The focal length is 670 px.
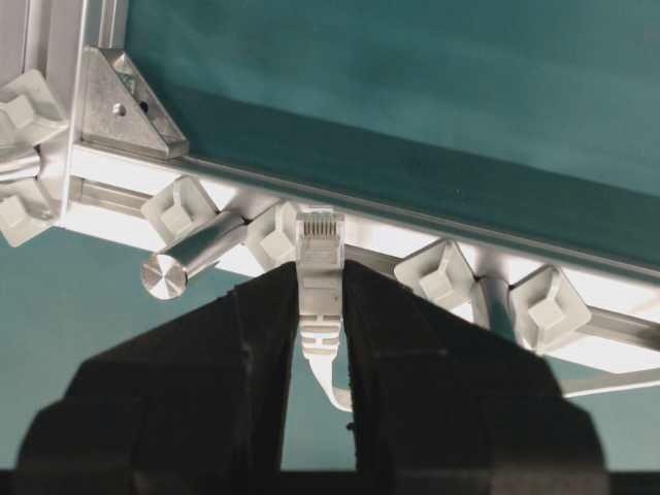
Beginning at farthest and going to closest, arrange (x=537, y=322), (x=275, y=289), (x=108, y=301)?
(x=108, y=301) > (x=537, y=322) > (x=275, y=289)

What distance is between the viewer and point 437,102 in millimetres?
222

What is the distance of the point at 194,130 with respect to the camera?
239 mm

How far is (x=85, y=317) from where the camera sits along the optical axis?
26.4cm

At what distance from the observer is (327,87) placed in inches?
8.96

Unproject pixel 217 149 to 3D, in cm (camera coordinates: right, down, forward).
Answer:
(-3.9, -3.9, 23.9)

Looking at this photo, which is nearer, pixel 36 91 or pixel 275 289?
pixel 275 289

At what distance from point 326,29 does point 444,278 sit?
0.304 feet

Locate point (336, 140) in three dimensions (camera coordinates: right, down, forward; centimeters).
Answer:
(0.4, -4.0, 23.1)

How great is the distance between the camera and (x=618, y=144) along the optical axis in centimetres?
21.5

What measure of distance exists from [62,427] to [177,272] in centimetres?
9.6

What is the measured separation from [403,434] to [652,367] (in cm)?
15.9

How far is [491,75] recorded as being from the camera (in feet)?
0.713

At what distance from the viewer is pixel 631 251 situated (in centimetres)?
22.1

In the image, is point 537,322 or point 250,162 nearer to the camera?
point 537,322

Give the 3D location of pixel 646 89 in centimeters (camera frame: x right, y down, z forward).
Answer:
(10.0, -5.3, 20.9)

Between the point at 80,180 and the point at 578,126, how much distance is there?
164mm

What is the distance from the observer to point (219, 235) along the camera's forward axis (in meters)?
0.191

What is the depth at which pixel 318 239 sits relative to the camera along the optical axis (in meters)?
0.154

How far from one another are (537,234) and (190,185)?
11.6cm

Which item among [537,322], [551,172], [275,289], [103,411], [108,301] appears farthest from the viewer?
[108,301]

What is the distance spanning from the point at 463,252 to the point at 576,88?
0.066m

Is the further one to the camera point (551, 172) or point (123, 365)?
point (551, 172)
